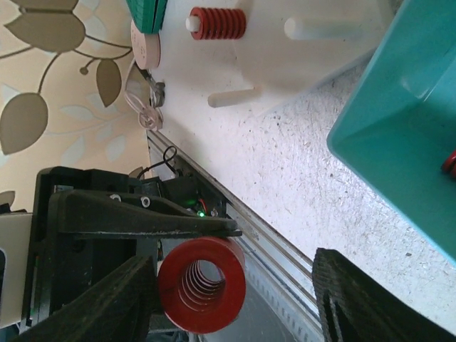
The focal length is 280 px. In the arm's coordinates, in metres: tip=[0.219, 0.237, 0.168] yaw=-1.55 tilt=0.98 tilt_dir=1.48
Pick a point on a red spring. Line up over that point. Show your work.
Red spring: at (221, 23)
Where the gripper would land: (228, 265)
Offset right in the image ≈ -0.195 m
Offset up in the image ≈ 0.102 m
Image right, in the arm's axes = (cos(yaw), sin(yaw)) = (cos(-1.55), sin(-1.55)) = (0.021, -1.000)
Image up, in the arm's axes = (-sin(yaw), cos(yaw)) = (1.000, 0.021)
Move = offset right × image right + offset up × image up = -0.195 × (0.021, -1.000) + 0.102 × (1.000, 0.021) = (0.098, 0.197) m
Target = tip + move = (0.219, 0.237) + (0.098, 0.197) = (0.317, 0.434) m
Distance to move = √(0.098² + 0.197²) = 0.220 m
Lined up before moving (within 0.02 m)? 0.220 ≥ 0.02, so no
